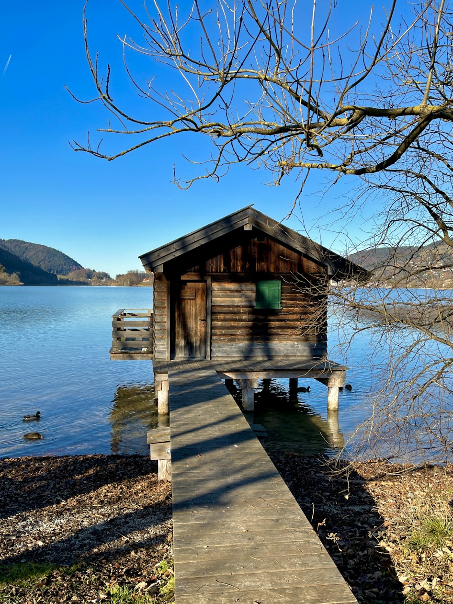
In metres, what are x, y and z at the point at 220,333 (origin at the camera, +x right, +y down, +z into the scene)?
(-0.22, 1.09, 15.21)

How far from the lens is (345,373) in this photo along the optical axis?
47.2 feet

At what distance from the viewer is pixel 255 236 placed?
49.5 ft

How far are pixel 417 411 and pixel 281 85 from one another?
14.7ft

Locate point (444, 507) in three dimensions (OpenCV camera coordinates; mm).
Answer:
(2828, 2663, 5674)

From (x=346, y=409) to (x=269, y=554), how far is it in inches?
543

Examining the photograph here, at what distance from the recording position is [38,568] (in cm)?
499

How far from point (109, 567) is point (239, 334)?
10.6 meters

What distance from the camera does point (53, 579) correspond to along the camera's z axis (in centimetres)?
474

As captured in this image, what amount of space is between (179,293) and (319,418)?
662cm

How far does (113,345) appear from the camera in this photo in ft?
55.9

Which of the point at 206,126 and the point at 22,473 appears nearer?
the point at 206,126

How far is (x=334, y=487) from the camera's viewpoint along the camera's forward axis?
7.79 metres

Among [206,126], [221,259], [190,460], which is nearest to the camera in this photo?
[206,126]

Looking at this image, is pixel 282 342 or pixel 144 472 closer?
pixel 144 472

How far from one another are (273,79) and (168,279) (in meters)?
11.1

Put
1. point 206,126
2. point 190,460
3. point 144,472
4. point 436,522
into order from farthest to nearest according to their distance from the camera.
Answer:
point 144,472 → point 190,460 → point 436,522 → point 206,126

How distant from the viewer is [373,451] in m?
8.84

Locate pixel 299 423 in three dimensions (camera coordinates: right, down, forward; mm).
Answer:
(2454, 4096, 14853)

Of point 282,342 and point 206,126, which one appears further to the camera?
point 282,342

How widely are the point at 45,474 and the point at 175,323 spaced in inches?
270

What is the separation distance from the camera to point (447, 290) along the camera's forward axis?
6.42 meters

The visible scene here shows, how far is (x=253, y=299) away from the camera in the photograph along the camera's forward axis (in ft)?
49.7
